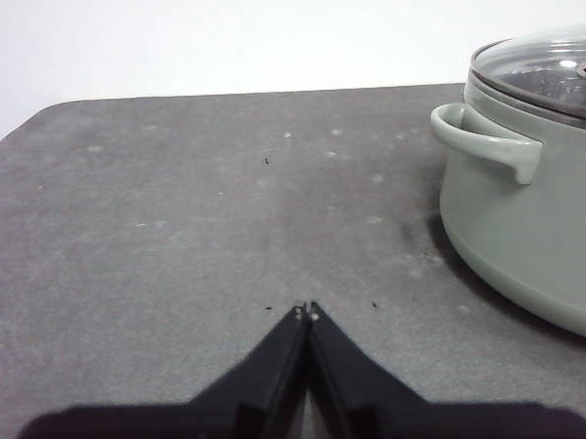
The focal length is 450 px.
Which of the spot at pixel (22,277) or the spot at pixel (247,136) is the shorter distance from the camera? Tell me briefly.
Should be the spot at pixel (22,277).
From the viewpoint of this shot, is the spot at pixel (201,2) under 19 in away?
no
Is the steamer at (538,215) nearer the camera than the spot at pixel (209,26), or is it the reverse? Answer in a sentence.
I'd say the steamer at (538,215).
